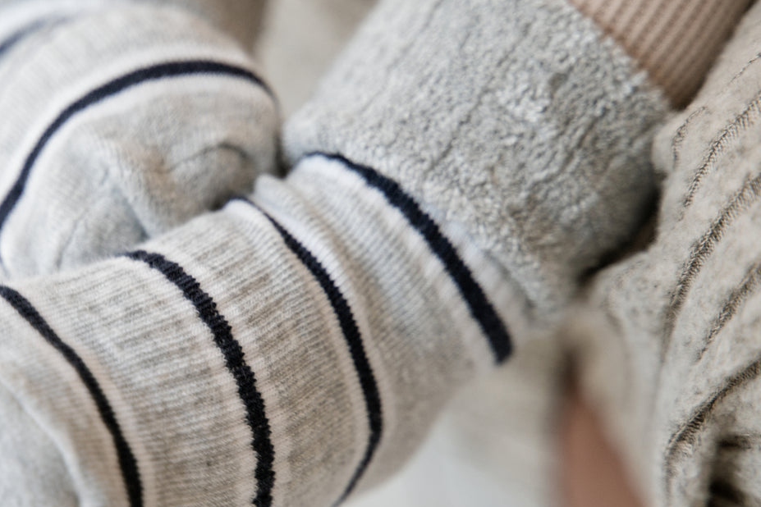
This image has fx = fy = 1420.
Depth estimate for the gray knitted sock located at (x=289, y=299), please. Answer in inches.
About 8.6 in from the camera.
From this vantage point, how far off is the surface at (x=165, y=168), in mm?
I'd estimate 235 mm.
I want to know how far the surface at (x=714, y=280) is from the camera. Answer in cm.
I'd estimate 21.6 cm.
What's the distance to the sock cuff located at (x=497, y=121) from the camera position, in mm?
Somewhere near 230 mm.
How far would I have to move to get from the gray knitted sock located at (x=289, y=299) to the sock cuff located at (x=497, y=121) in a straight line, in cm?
About 4.6 cm, straight-line.
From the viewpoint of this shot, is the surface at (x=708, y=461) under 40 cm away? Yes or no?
Yes
